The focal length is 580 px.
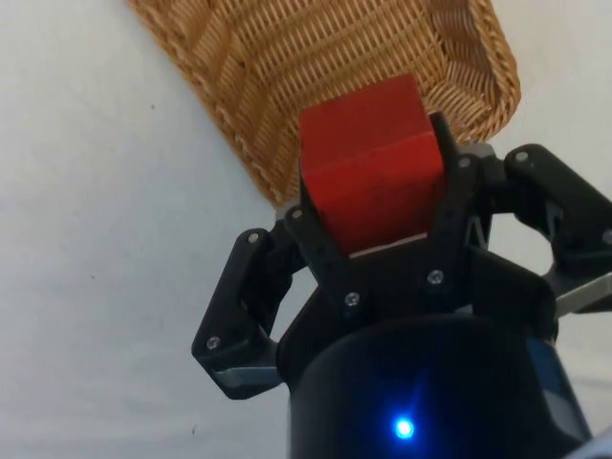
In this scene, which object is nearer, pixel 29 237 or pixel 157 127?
pixel 157 127

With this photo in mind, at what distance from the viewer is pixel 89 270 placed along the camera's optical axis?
1.744 ft

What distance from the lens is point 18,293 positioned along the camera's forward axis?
53.9 cm

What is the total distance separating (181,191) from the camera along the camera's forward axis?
0.492 meters

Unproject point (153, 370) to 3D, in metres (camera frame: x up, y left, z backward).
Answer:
(-0.139, 0.164, -0.620)

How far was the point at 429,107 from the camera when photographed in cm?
44.5

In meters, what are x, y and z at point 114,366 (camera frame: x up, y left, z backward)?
(-0.132, 0.202, -0.610)

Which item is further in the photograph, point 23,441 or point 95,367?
point 23,441

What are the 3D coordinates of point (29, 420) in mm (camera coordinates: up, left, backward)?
(-199, 307, -647)

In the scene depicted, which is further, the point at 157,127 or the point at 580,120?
the point at 580,120

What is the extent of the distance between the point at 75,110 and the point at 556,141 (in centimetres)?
39.0

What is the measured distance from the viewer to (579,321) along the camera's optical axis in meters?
0.644

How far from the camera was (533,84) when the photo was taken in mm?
466

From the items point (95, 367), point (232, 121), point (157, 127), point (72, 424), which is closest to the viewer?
point (232, 121)

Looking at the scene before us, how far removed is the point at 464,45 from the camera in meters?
0.408

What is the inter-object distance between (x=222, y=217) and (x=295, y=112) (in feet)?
0.398

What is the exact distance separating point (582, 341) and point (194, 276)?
0.442 meters

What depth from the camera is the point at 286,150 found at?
449 millimetres

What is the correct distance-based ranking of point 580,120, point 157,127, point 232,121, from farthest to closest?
1. point 580,120
2. point 157,127
3. point 232,121

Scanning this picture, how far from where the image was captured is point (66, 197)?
1.590 ft

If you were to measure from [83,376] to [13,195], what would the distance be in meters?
0.225

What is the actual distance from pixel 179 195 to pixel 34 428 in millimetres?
357

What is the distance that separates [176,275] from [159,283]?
1.9 centimetres
